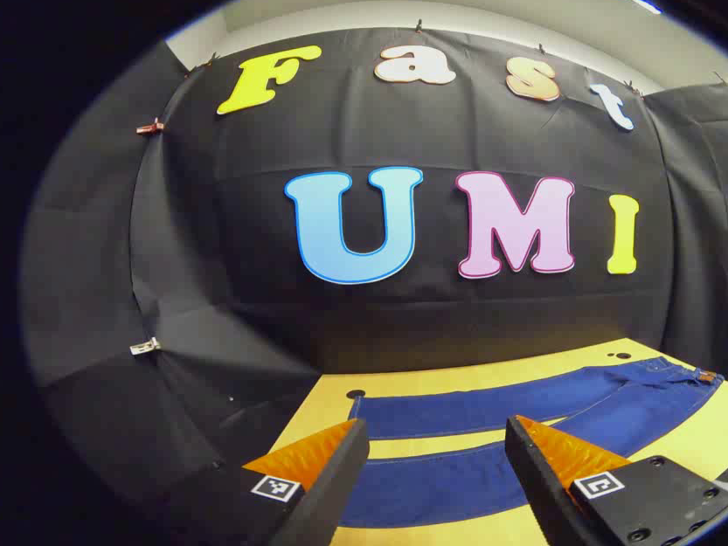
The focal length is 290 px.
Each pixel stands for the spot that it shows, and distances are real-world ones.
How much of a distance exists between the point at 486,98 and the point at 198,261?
0.939 m

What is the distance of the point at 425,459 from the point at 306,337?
0.472 meters

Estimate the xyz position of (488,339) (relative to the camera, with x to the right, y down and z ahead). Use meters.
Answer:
(0.339, 0.210, 0.699)

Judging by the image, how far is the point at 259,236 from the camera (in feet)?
2.219

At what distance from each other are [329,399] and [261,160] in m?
0.704

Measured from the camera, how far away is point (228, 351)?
71.0cm

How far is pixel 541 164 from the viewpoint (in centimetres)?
60.7

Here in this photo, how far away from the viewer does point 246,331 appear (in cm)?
74.2

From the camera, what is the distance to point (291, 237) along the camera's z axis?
671 mm

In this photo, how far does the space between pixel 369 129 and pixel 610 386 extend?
949 millimetres

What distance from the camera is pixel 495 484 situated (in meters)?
0.263

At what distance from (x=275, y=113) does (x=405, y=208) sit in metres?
0.482

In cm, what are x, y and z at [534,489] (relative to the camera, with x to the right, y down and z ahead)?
(6.0, 9.9, 6.3)

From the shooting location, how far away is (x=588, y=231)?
2.049 ft

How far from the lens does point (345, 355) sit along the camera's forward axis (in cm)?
73.6

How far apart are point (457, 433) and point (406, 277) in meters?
0.421

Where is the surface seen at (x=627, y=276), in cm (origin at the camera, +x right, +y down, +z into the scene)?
(86.5, -0.8, 62.4)

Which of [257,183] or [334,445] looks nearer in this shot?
[334,445]

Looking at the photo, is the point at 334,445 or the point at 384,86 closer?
the point at 334,445

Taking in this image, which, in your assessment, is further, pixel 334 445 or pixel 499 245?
pixel 499 245

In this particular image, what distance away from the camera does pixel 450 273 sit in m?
0.663
